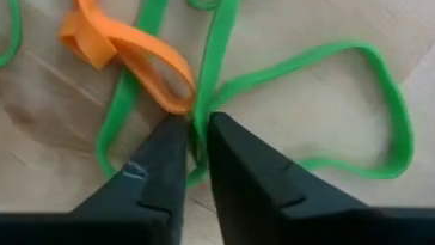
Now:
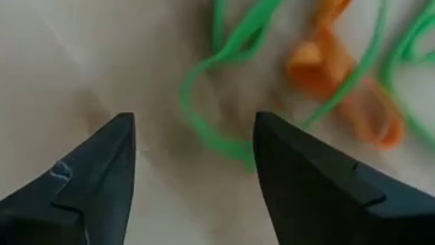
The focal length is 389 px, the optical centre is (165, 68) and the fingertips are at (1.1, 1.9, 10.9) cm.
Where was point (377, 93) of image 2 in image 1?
[169, 60]
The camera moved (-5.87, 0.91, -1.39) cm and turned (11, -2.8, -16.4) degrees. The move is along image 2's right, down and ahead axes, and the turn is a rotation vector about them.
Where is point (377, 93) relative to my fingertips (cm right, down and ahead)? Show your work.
Same point in image 1: (169, 60)
Lens distortion: small
Without the rotation = (169, 60) rotated by (-11, 2.8, 16.4) degrees = (179, 139)
Parallax in x = 179 - 377 = -198 px
Pixels from centre = 179 - 165 = 14 px
Depth = (focal length × move right - pixels from centre × move ahead) / parallax = (389 × (-5.87) - 14 × (-1.39)) / (-198) = (-2283.43 - (-19.46)) / (-198) = -2263.97 / (-198) = 11.4 cm
Right of the camera = (x - centre x) × depth / focal length = (377 - 165) × 11.4 / 389 = 6.2 cm
Down from the camera = (y - centre y) × depth / focal length = (93 - 68) × 11.4 / 389 = 0.7 cm
From the fingertips = (right, down, depth) - fingertips = (6.2, 0.7, 11.4) - (1.1, 1.9, 10.9) = (5.1, -1.2, 0.5) cm
Would the fingertips close on that exact spot? no
